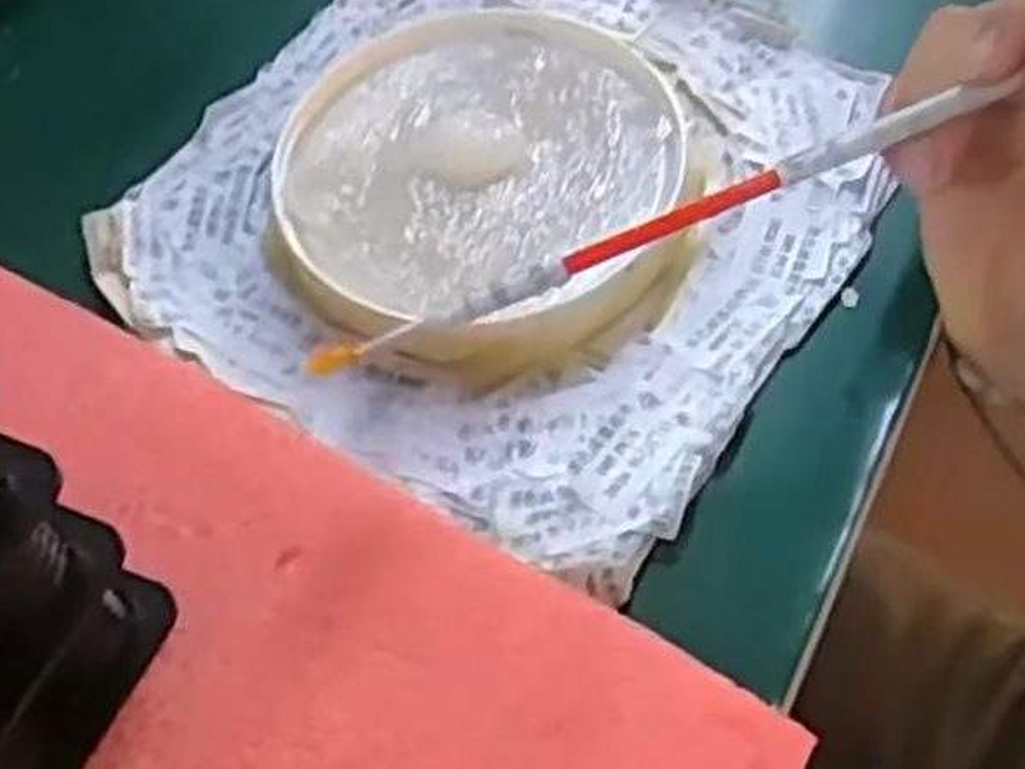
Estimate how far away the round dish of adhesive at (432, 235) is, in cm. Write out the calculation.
Opposite edges: (269, 195), (690, 195)
Actual span ≈ 12.4 cm
Span in pixels = 690 - 269 = 421 px
Focal length ≈ 1270 px
Depth = focal length × actual span / span in pixels = 1270 × 12.4 / 421 = 37.4 cm
